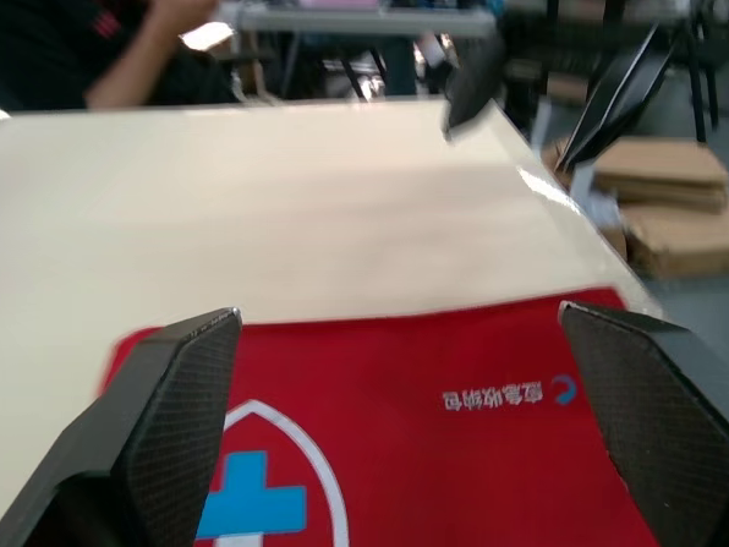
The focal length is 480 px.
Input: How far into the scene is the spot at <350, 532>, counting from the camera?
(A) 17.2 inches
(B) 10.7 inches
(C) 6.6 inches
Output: C
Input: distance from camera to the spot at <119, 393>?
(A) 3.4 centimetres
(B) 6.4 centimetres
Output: B
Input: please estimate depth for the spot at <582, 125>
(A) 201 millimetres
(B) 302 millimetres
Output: A
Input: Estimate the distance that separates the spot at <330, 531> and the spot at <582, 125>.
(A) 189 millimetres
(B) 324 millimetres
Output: A
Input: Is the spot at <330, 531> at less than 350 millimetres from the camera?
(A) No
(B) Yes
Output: B
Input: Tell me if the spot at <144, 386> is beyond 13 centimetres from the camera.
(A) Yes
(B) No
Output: B
